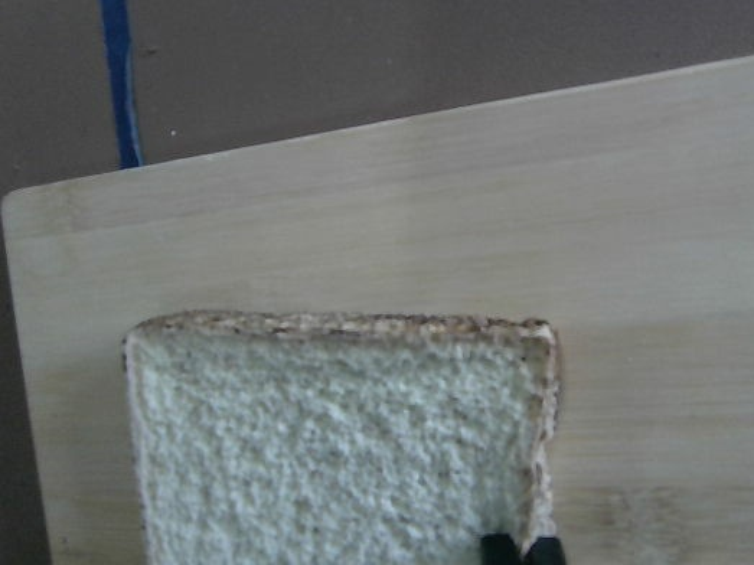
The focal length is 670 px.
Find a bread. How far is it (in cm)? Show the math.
Pixel: (327, 438)
Opposite edges: (133, 438), (548, 438)
Size in pixels = 548 - 133 = 415 px
True size ~ 10.6 cm
Distance = focal length * true size / size in pixels = 670 * 10.6 / 415 = 17.1 cm
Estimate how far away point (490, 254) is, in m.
0.162
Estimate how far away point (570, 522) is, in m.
0.159
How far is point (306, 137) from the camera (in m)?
0.176
